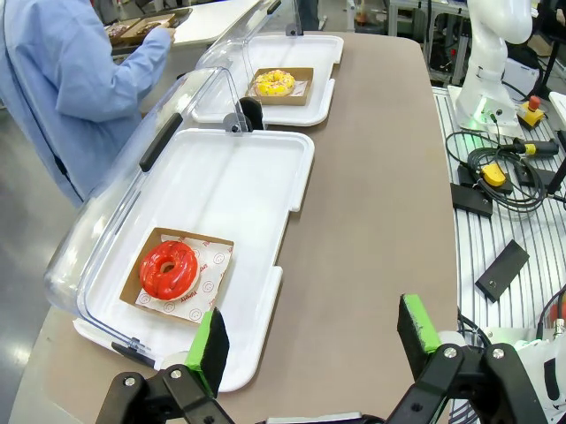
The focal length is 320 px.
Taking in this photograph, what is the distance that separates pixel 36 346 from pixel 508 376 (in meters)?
1.903

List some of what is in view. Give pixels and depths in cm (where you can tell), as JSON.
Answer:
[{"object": "red-glazed donut", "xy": [168, 268], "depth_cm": 44.3}, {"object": "yellow sprinkled donut", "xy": [274, 83], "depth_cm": 69.8}, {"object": "table", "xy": [380, 194], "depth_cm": 51.8}, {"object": "person", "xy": [71, 79]}]

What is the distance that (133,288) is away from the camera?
1.415ft

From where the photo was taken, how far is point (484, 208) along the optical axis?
628mm

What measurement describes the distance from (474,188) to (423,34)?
2.503m

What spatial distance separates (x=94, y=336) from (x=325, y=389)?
33.1 centimetres

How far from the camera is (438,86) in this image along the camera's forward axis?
2170 mm

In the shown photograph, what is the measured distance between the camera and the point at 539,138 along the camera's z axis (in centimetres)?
74.8

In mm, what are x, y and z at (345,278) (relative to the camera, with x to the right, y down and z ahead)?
(88, 87, 437)

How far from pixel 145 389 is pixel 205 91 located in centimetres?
42.5

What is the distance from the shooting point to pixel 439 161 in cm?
55.1

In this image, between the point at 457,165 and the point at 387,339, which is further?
the point at 457,165

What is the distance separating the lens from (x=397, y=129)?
0.614 metres

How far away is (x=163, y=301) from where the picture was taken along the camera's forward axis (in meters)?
0.433

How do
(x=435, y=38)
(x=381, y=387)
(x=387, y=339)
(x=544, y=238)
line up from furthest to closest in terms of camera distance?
(x=435, y=38)
(x=544, y=238)
(x=387, y=339)
(x=381, y=387)

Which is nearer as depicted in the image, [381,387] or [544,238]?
[381,387]

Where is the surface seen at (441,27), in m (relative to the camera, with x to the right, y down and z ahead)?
(1.364, -1.615, 2.174)

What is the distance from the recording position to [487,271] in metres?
0.543
